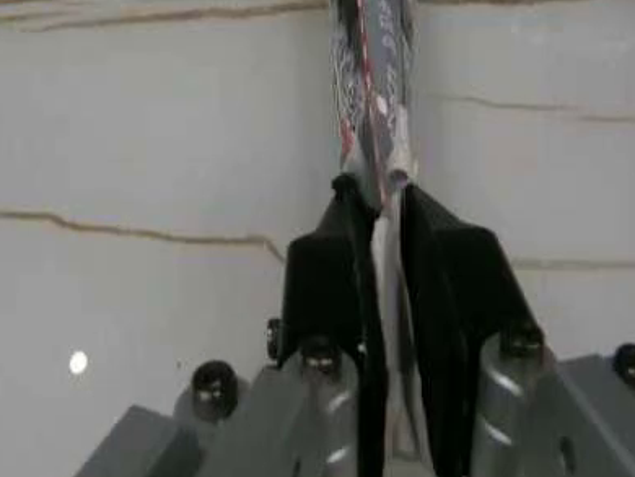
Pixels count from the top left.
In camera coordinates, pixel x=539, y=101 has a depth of 17.1 centimeters.
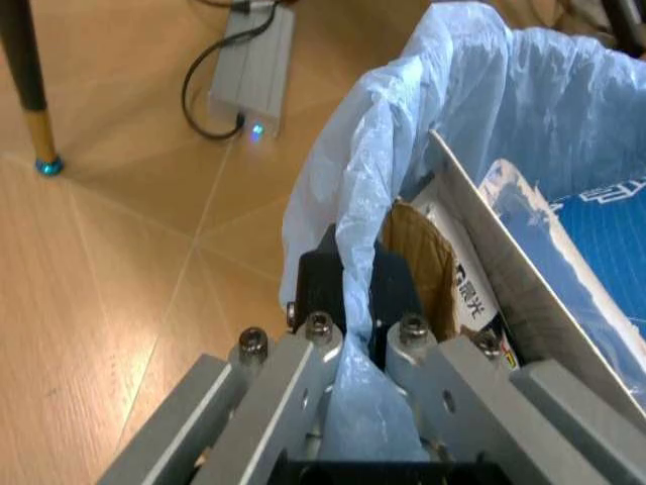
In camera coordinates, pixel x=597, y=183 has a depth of 16.8 centimeters.
